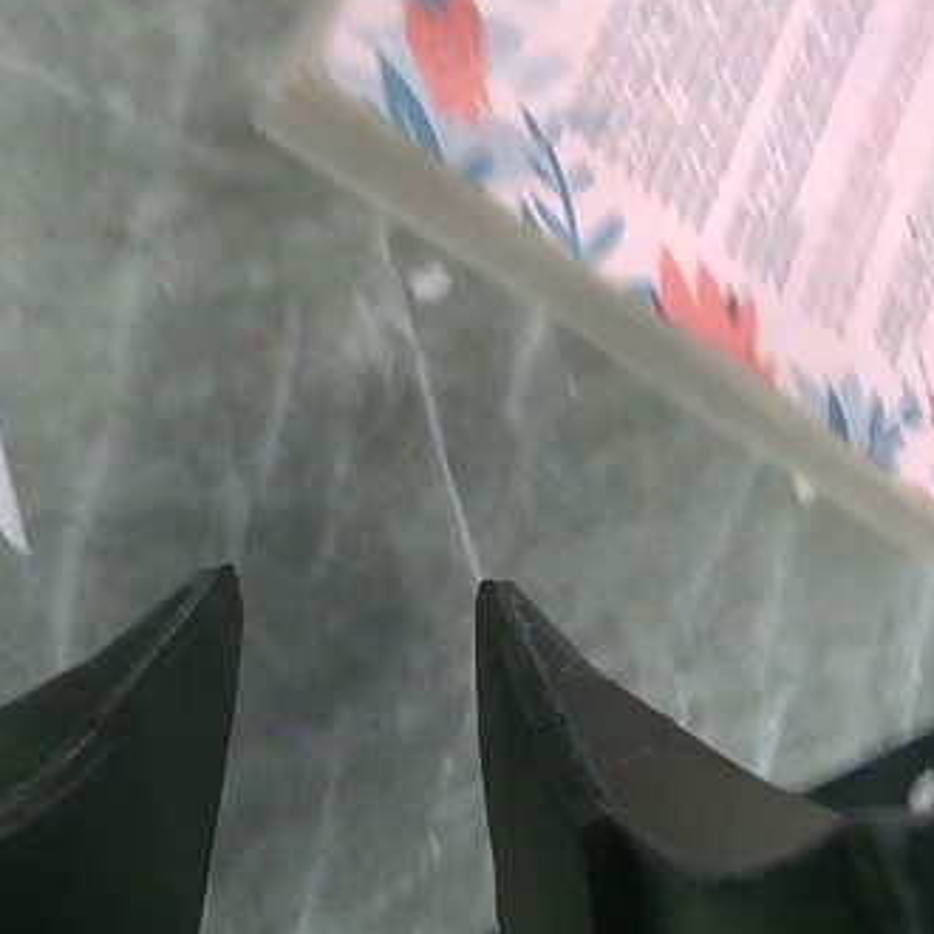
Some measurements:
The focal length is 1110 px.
Gripper needs to go left or right to reach the book seen at (694, 55)? Tell me briefly.
Should be right.
Along the tool's pointing axis, how far past the tip is the book seen at (694, 55), in mm? Tell me briefly.
Around 110 mm to go.
